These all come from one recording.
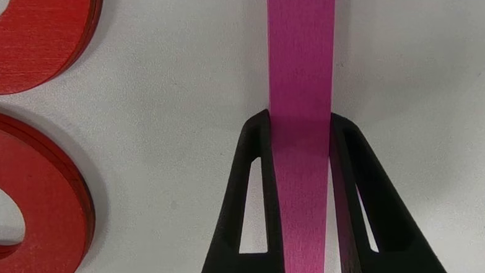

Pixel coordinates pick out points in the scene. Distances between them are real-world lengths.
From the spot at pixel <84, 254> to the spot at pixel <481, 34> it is 15 cm.
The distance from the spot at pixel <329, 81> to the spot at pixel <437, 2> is 4 cm.
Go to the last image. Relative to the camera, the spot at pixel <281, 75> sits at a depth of 11 cm.
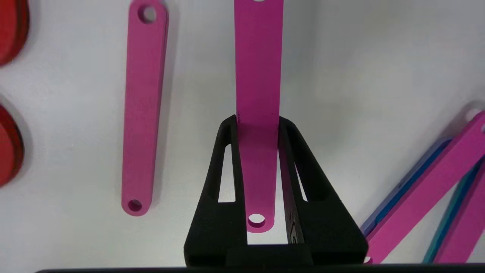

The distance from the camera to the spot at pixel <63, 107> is 14 cm.
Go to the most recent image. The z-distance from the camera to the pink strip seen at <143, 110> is 14 cm.
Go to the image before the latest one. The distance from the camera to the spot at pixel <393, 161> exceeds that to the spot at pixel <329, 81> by 2 cm.
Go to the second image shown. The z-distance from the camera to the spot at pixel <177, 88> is 14 cm.
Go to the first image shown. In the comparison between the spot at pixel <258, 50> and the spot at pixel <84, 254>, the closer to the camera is the spot at pixel <258, 50>.
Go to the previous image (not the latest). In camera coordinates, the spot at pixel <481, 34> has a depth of 11 cm.
